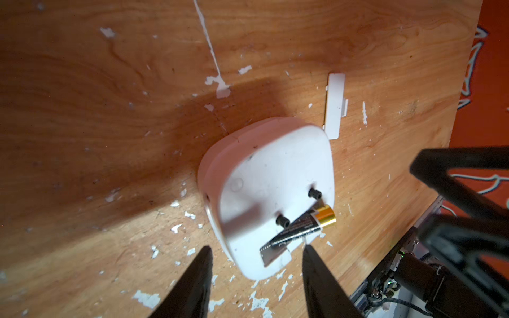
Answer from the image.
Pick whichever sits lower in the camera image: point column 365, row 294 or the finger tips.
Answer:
Point column 365, row 294.
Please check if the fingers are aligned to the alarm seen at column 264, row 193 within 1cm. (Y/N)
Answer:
N.
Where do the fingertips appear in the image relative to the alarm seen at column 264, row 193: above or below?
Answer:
Below.
